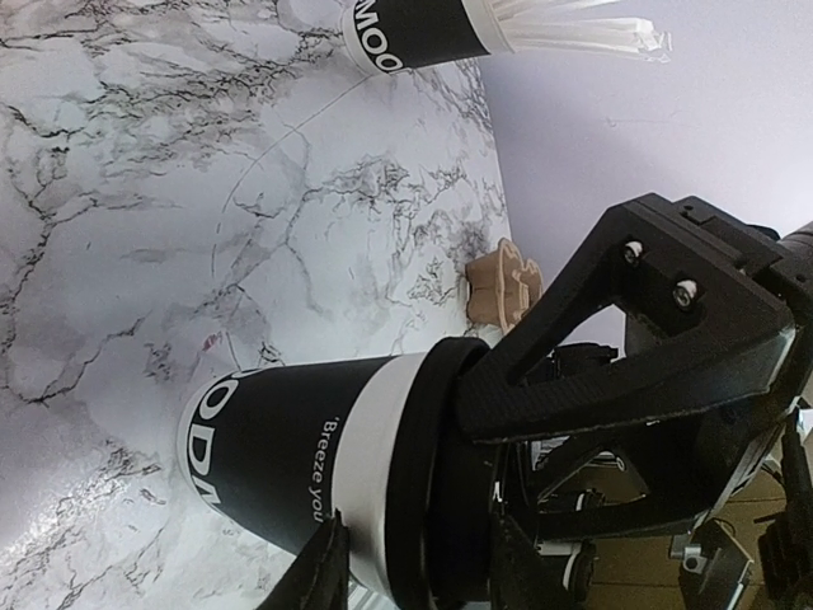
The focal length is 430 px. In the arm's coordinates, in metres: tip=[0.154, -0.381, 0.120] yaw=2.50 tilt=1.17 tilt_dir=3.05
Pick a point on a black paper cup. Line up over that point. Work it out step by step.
Black paper cup: at (390, 34)
Where the gripper would land: (418, 536)
Error right in the image ≈ 0.115 m (measured parallel to the ground, though from here the point appears left of the landing spot)
Error up in the image ≈ 0.252 m
Image right, in the arm's axes = (cos(yaw), sin(yaw)) = (cos(2.50), sin(2.50)) = (-0.801, 0.598)
Image up, in the arm's axes = (-sin(yaw), cos(yaw)) = (-0.598, -0.801)
Move = error right × image right + error up × image up = 0.115 × (-0.801, 0.598) + 0.252 × (-0.598, -0.801) = (-0.243, -0.133) m
Target = tip + move = (0.154, -0.381) + (-0.243, -0.133) = (-0.089, -0.514) m
Length of the move = √((-0.243)² + (-0.133)²) = 0.277 m
Already lined up (within 0.02 m)? 0.277 ≥ 0.02, so no
